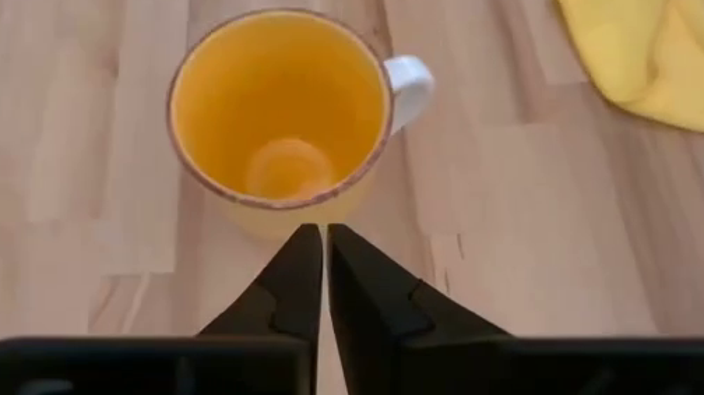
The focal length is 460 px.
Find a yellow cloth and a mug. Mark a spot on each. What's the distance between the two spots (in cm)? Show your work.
Yellow cloth: pixel (647, 0), depth ≈ 29.6 cm
Mug: pixel (256, 76), depth ≈ 20.7 cm
Gap in the image plane ≈ 26.0 cm
Depth gap = 29.6 − 20.7 = 8.9 cm
Total distance = √(gap in the image plane² + depth gap²) = √(26.0² + 8.9²) = 27.5 cm
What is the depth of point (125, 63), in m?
0.308
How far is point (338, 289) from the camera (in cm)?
8.9
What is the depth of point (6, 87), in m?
0.307
